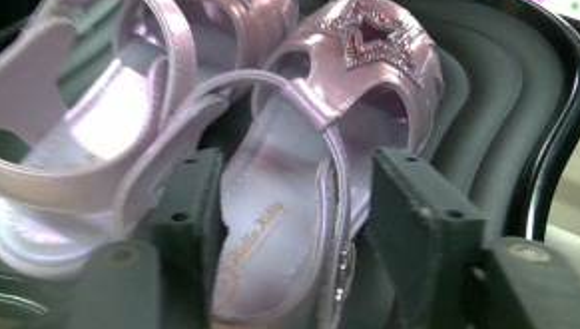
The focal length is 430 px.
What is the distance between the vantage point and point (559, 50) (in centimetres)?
23.5

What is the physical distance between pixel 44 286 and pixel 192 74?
83 mm

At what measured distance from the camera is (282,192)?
16.1cm

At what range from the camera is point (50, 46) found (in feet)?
0.468

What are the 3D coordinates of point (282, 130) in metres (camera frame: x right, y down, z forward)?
(-0.004, -0.014, 0.176)

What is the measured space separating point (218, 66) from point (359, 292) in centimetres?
11.2

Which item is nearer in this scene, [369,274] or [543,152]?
[369,274]

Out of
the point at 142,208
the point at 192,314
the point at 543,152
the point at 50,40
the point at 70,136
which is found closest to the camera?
the point at 192,314

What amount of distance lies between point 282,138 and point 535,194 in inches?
4.10

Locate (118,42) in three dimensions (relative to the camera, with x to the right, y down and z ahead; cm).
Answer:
(-7.9, -5.6, 19.4)

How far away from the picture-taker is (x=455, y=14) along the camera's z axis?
25.2 cm

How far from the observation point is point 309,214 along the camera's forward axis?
15.7cm

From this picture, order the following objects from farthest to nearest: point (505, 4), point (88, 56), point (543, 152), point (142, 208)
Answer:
point (505, 4)
point (88, 56)
point (543, 152)
point (142, 208)

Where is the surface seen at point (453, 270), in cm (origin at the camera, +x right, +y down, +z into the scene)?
(2.8, 1.8, 7.8)

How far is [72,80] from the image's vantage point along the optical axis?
0.679 feet

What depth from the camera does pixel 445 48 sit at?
9.44 inches

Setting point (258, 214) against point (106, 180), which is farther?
point (258, 214)

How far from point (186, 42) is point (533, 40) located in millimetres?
197

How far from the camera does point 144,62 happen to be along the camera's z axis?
19.1 cm

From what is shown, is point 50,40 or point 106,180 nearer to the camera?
point 106,180

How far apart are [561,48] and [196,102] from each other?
203 millimetres

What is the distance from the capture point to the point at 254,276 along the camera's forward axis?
0.139m

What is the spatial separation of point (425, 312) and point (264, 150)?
0.341ft
